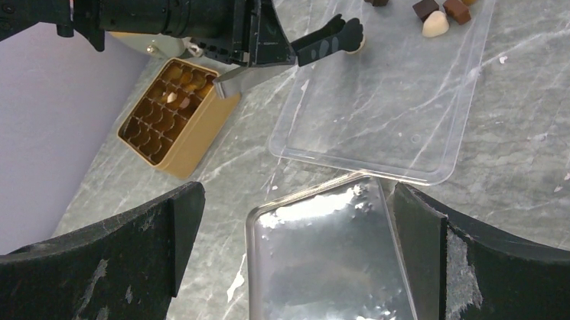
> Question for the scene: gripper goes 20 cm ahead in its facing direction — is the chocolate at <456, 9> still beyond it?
Yes.
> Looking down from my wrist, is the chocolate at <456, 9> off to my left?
No.
